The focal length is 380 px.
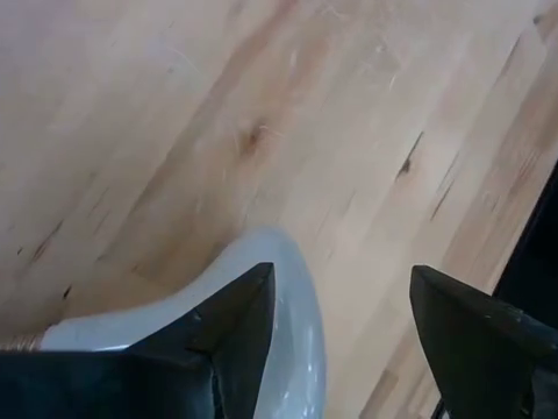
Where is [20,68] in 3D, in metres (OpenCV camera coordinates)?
(-0.096, -0.052, 0.144)

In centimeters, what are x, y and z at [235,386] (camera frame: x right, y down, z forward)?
(-0.8, 3.3, 7.0)

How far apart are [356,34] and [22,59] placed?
16.4 cm

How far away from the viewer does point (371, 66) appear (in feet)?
0.741

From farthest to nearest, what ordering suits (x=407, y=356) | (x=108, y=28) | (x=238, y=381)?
(x=407, y=356), (x=108, y=28), (x=238, y=381)

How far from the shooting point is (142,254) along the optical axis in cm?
18.0

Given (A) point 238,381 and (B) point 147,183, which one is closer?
(A) point 238,381

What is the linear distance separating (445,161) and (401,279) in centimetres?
9.6

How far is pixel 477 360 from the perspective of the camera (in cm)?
6.8

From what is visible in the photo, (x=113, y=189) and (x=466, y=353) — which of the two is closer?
(x=466, y=353)

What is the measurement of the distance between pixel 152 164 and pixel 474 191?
0.257 m

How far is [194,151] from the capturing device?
0.600 ft

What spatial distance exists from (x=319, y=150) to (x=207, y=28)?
8.7cm

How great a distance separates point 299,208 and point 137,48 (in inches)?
4.49

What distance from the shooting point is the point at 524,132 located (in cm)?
32.5

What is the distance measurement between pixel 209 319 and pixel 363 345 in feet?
0.754

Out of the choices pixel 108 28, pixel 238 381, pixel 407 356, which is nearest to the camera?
pixel 238 381

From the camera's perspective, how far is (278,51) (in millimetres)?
194

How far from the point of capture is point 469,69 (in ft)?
0.889

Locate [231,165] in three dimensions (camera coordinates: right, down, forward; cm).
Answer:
(-2.4, -2.2, 19.4)

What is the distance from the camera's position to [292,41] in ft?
0.645

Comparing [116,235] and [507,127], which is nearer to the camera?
[116,235]

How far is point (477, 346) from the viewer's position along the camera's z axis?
0.068 m
